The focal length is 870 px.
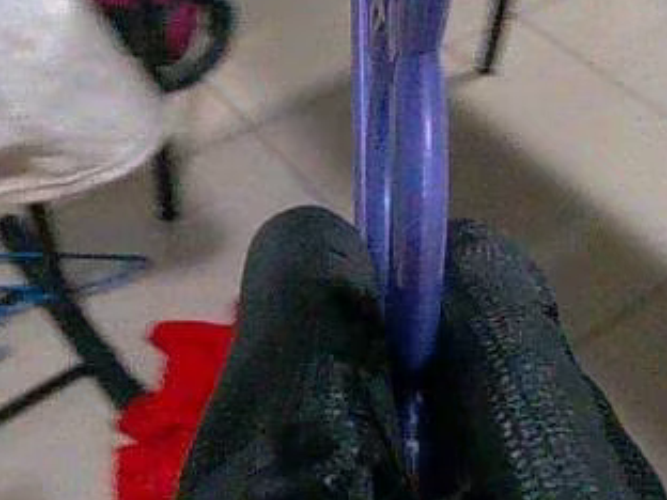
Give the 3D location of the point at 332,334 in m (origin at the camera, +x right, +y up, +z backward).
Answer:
(0.000, -0.006, -0.068)

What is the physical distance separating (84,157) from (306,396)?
2.070 feet

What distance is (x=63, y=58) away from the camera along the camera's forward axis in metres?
0.60

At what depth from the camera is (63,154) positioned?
64.7 cm

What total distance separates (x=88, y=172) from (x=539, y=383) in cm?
64.8

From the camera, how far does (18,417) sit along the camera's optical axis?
898 millimetres

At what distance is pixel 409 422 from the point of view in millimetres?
73

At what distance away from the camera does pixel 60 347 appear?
3.115 ft

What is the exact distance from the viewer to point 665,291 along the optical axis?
1.03m

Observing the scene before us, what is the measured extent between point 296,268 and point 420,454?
0.060 feet

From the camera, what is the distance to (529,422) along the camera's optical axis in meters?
0.06

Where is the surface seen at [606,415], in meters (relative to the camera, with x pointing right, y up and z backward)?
(0.020, -0.012, -0.067)

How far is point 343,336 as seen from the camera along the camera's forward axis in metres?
0.07

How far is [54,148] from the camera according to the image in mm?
638

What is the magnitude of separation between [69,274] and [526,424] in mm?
1040

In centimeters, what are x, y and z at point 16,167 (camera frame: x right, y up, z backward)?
(-24.3, 6.2, -65.1)

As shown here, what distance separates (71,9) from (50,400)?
0.47 m
